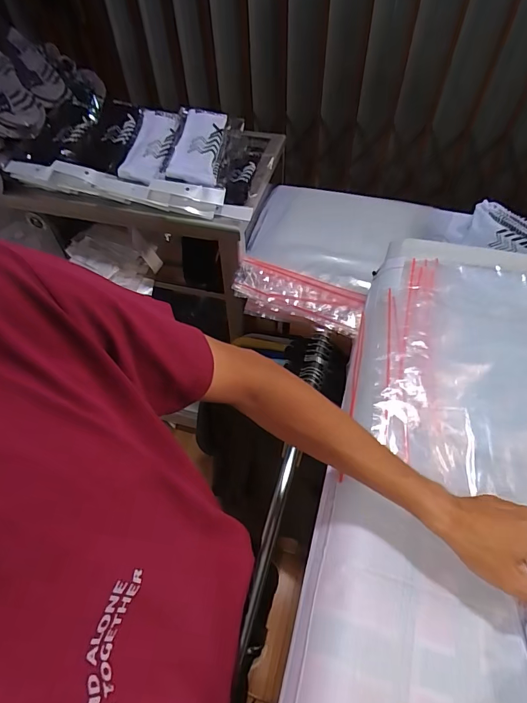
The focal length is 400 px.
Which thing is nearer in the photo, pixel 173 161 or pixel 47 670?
pixel 47 670

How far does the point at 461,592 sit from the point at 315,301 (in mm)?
518

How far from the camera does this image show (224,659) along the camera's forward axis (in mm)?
375

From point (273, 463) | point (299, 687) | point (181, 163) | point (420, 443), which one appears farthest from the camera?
point (273, 463)

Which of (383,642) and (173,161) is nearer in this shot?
(383,642)

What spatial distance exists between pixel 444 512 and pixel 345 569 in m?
0.121

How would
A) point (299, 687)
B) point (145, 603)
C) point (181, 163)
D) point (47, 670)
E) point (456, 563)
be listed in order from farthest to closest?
point (181, 163) → point (456, 563) → point (299, 687) → point (145, 603) → point (47, 670)

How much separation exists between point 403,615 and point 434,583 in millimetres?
51

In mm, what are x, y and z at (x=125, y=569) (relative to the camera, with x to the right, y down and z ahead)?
(-82, 129, 235)

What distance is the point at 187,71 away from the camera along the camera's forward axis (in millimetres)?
2012

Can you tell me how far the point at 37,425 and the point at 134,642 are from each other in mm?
149

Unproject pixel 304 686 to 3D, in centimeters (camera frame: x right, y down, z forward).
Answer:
(3.9, 31.4, 37.4)

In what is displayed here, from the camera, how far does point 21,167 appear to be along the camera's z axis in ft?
2.593

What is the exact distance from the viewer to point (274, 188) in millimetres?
962

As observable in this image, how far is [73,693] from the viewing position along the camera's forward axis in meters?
0.191

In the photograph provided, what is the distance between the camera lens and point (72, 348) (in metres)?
0.244

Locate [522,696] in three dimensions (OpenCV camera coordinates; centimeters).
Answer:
(23.7, 31.6, 37.0)

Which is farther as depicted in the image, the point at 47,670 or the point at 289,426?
the point at 289,426

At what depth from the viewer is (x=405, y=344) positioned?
57.8 cm

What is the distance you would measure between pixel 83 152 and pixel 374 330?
0.664 meters

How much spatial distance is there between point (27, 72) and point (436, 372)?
980mm

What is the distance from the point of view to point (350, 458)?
42.0cm

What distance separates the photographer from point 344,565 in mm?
429
